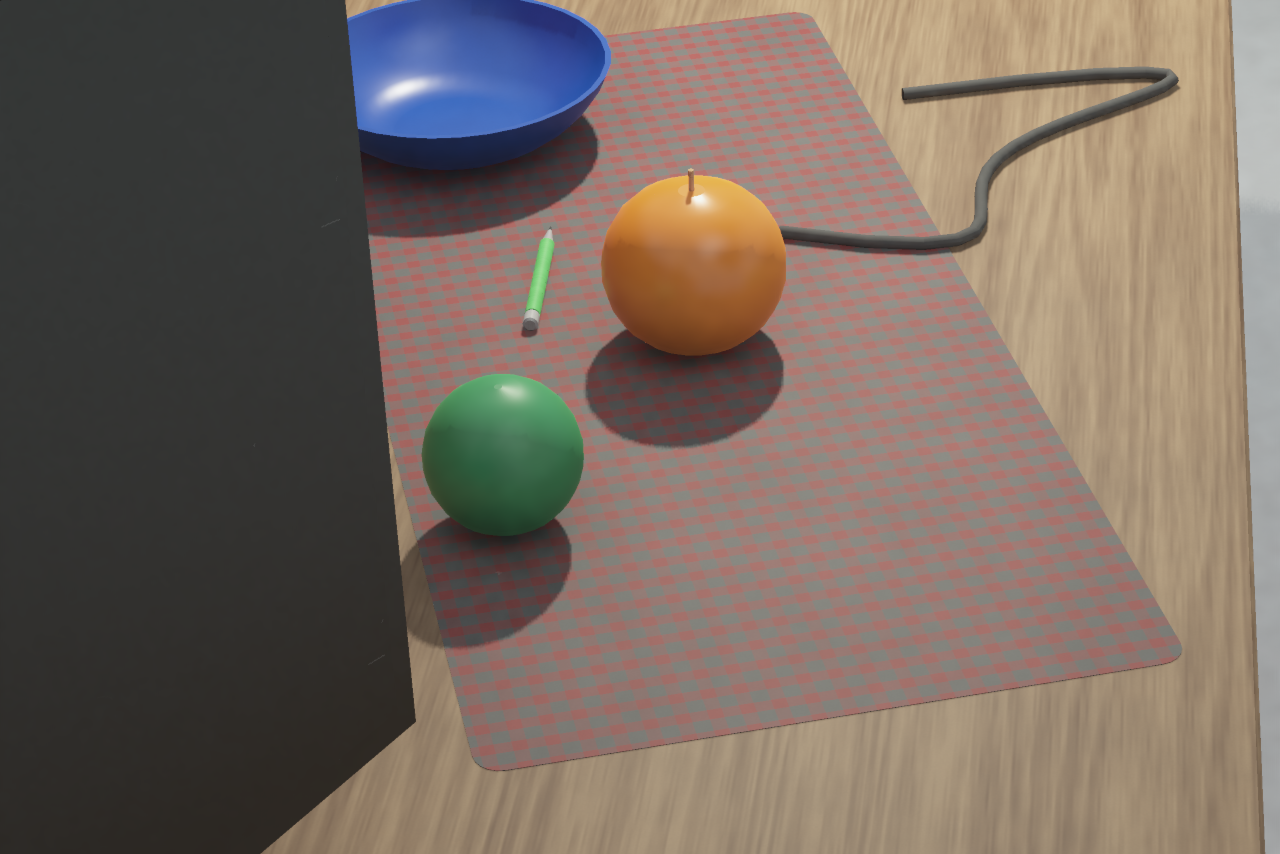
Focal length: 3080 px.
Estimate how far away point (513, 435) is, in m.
1.236
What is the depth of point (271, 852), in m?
1.118
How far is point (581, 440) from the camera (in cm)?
126.4
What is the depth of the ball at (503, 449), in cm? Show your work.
Physical size ≈ 6.5 cm
Opposite edges: (503, 374), (503, 535)
Apparent size = 535 - 374 = 161 px
Depth = focal length · physical size / apparent size = 3080 · 6.5 / 161 = 124.3 cm
